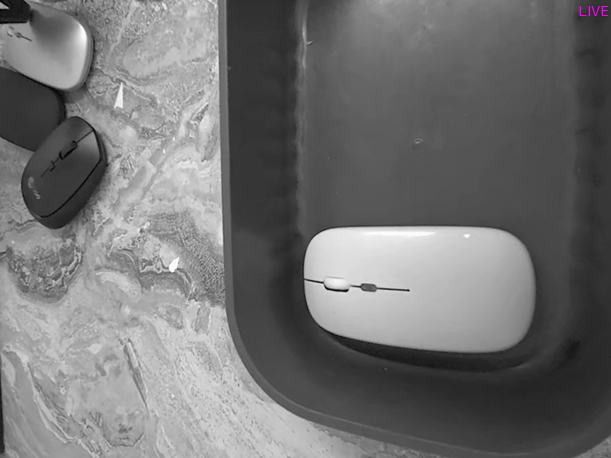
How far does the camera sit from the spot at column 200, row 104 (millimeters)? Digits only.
307
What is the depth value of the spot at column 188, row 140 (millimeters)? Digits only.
312
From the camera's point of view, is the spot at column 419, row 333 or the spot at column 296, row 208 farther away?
spot at column 296, row 208
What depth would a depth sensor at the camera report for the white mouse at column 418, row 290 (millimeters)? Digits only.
229
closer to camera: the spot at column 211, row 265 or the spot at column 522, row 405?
spot at column 522, row 405
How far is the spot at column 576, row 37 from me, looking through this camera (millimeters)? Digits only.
220
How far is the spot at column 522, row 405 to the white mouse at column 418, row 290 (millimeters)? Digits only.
61
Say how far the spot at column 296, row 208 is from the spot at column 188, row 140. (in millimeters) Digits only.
98
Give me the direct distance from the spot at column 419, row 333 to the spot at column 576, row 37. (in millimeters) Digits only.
141
